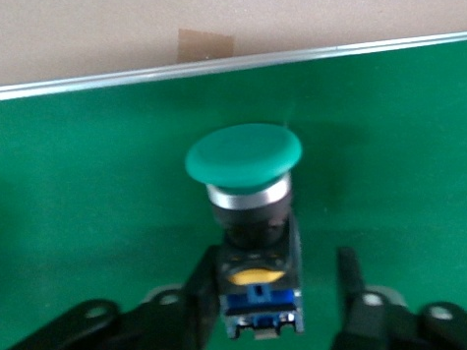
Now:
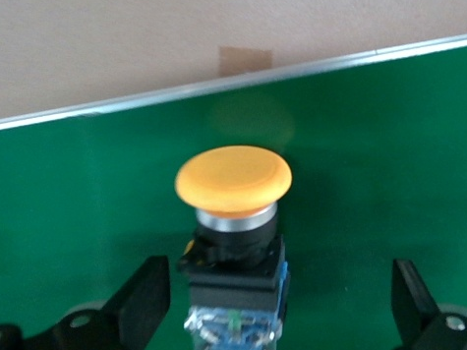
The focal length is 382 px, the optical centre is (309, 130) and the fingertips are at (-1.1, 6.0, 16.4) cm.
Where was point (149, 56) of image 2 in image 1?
[103, 34]
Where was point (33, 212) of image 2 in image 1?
out of view
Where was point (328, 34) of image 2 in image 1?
[292, 24]
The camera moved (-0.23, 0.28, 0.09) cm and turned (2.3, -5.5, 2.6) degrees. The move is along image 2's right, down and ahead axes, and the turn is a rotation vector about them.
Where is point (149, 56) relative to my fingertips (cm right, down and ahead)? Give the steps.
Match in image 1: (103, 34)
Lens distortion: small
With the camera's turn undone = (103, 34) rotated by (-2.3, 5.5, -2.6) degrees = (146, 62)
Disparity in y = 62 - 56 = 6 px, too small to triangulate
Depth by eye ≈ 20.7 cm
Right of the camera = (x - centre x) · depth / focal length = (149 - 309) · 20.7 / 382 = -8.7 cm
Down from the camera = (y - centre y) · depth / focal length = (56 - 130) · 20.7 / 382 = -4.0 cm
From the fingertips = (right, down, depth) - fingertips = (-8.7, -4.0, 20.7) - (-1.1, 6.0, 16.4) = (-7.6, -10.0, 4.3) cm
Between the fingers? no
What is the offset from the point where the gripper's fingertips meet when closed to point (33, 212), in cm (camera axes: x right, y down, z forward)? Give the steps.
Match in image 1: out of view, so can't triangulate
Depth by eye ≈ 15.7 cm
Right of the camera ≈ -11.5 cm
Down from the camera ≈ 3.4 cm
From the fingertips = (right, down, depth) - fingertips = (-11.5, 3.4, 15.7) - (-1.1, 6.0, 16.4) = (-10.4, -2.6, -0.7) cm
Between the fingers? no
